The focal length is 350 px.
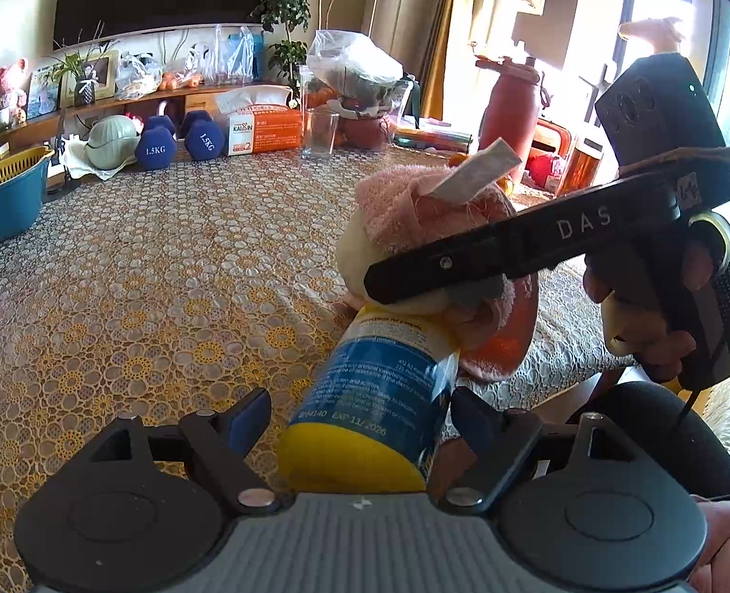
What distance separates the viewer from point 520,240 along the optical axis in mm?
103

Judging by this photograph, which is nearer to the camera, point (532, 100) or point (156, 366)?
point (156, 366)

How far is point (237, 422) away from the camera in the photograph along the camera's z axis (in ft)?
0.32

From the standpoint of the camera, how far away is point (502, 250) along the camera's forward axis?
109mm

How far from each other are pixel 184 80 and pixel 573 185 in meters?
1.64

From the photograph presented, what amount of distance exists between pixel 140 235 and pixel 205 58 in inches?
64.98

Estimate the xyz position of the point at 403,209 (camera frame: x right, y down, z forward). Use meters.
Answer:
(0.015, -0.035, 0.140)

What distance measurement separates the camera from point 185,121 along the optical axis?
1.669 feet

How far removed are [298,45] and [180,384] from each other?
186.4 cm

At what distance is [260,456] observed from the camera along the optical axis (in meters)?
0.15

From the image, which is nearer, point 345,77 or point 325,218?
point 325,218

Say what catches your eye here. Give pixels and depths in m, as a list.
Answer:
- blue-and-yellow bottle (379, 386): 0.114 m
- tablecloth (152, 277): 0.242 m

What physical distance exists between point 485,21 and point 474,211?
1867 millimetres

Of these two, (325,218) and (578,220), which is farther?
(325,218)

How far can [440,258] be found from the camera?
0.426ft

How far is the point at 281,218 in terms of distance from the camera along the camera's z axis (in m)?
0.34

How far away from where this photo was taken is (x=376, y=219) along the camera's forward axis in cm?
15.0

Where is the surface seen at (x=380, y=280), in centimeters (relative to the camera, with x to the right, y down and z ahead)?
(0.6, -0.7, 14.4)
